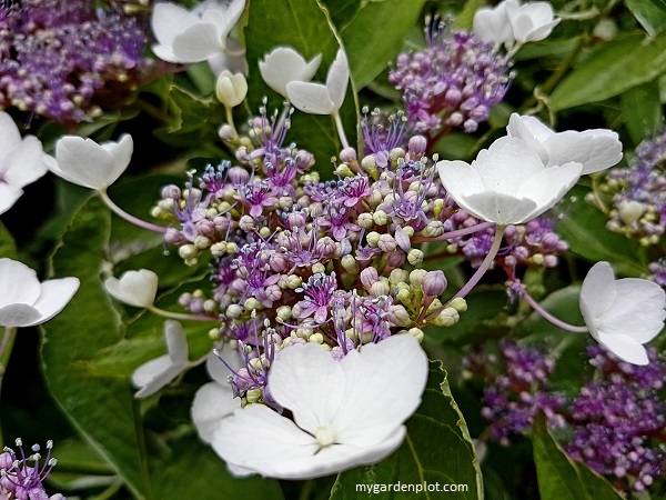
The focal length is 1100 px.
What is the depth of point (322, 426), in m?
0.17
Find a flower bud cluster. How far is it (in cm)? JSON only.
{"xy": [621, 420], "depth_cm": 21.5}
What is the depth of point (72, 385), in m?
0.23
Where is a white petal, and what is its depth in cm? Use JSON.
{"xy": [380, 390], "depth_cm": 16.3}
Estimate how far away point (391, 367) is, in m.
0.16
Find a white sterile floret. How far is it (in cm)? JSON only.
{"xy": [328, 411], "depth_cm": 16.6}
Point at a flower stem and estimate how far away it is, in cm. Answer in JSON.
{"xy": [455, 233], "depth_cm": 18.7}
